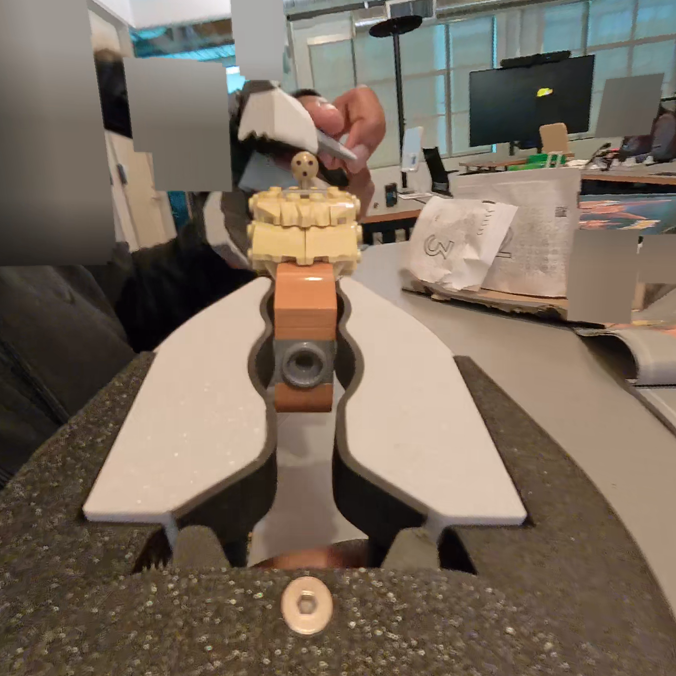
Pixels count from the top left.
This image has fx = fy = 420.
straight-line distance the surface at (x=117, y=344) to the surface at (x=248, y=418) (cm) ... 22.4
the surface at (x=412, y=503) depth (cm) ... 6.8
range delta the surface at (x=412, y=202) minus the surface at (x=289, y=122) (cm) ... 203.7
